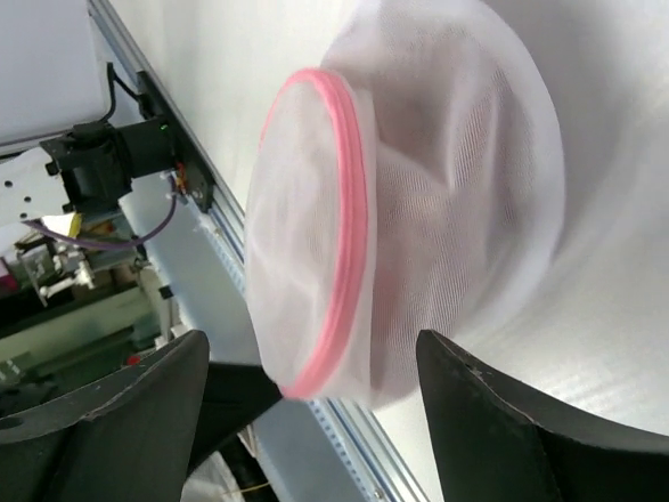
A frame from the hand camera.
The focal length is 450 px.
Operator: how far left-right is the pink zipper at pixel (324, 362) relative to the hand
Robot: Right by 0.4 cm.
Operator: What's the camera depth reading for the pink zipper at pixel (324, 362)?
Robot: 16.5 cm.
